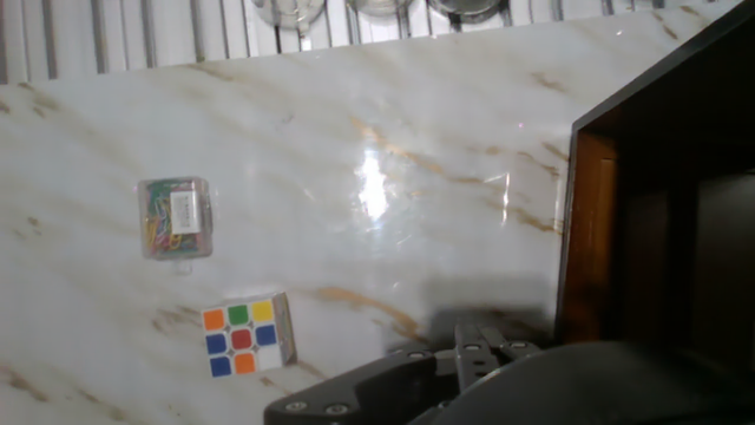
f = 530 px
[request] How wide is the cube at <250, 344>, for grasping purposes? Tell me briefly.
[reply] My estimate is 6.9 cm.
